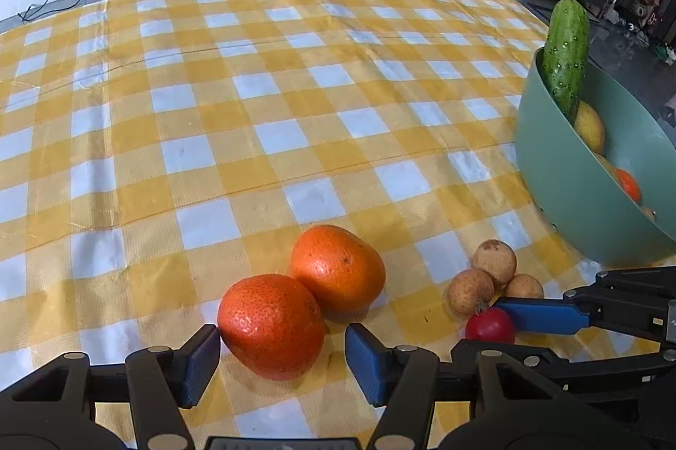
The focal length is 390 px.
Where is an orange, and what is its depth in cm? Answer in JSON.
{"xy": [270, 320], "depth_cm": 13.9}
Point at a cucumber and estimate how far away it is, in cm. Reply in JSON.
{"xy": [566, 45], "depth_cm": 19.9}
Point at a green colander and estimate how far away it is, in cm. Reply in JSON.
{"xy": [578, 197], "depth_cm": 18.6}
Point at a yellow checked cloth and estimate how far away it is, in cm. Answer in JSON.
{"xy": [77, 183], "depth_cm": 21.2}
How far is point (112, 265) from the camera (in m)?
0.188
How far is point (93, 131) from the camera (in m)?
0.235
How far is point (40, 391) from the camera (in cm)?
7.2
